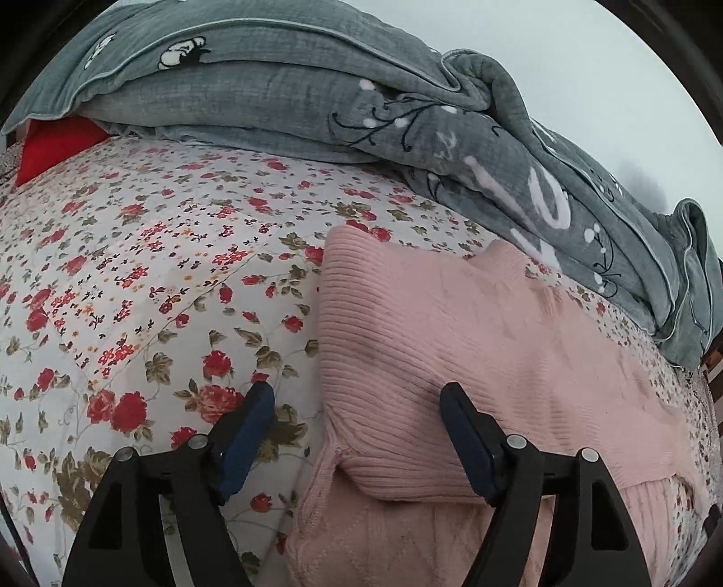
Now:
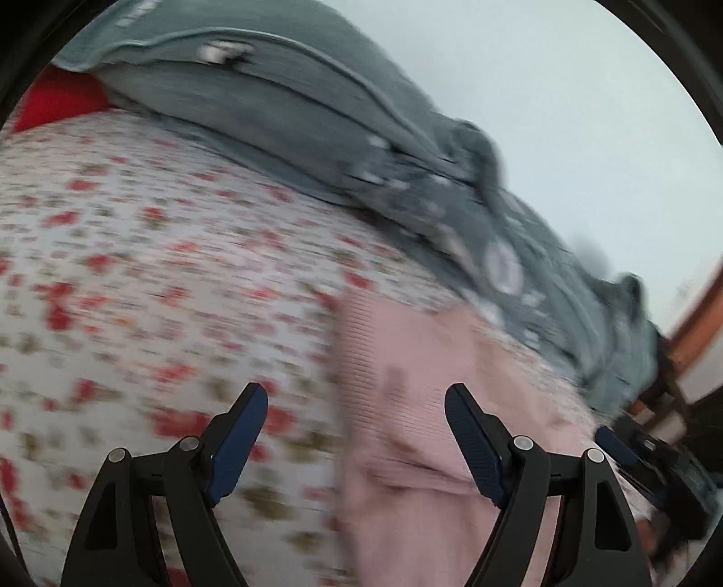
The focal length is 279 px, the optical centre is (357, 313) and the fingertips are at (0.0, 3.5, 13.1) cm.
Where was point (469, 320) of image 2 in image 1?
[519, 264]
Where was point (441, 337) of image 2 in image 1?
[481, 285]
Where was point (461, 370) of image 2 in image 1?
[510, 323]
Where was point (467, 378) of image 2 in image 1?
[520, 334]
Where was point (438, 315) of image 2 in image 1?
[476, 258]
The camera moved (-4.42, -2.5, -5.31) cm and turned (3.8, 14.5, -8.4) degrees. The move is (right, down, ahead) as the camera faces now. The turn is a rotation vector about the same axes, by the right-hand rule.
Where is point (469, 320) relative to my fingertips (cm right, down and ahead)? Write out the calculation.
Same point in image 1: (519, 264)
Lens distortion: too large to triangulate
Estimated depth: about 31.9 cm
Right of the camera: about 13.7 cm
Down from the camera: about 0.9 cm
Offset = (right, down, depth) - fingertips = (13.7, 0.9, 31.9) - (0.0, 3.5, 13.1) = (13.7, -2.6, 18.8) cm
Between the fingers? no
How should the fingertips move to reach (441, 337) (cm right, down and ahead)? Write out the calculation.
Same point in image 1: (481, 285)
Lens distortion: too large to triangulate
Estimated depth: about 27.2 cm
Right of the camera: about 8.5 cm
Down from the camera: about 2.4 cm
Offset = (right, down, depth) - fingertips = (8.5, 2.4, 27.2) - (0.0, 3.5, 13.1) = (8.5, -1.1, 14.1) cm
Between the fingers? no
